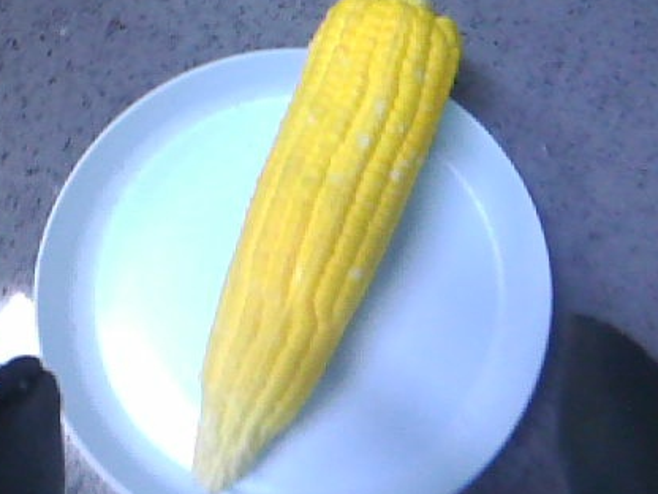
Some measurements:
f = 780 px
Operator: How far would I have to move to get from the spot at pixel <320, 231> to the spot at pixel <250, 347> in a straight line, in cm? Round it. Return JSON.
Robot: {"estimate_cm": 4}
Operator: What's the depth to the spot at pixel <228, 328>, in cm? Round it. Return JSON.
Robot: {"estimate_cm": 26}
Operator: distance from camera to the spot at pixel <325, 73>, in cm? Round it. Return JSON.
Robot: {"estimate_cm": 25}
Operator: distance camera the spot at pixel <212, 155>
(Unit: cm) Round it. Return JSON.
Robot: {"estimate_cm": 31}
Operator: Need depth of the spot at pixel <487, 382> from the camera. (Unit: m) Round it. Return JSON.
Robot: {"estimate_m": 0.28}
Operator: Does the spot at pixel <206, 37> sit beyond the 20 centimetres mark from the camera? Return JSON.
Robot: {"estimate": true}
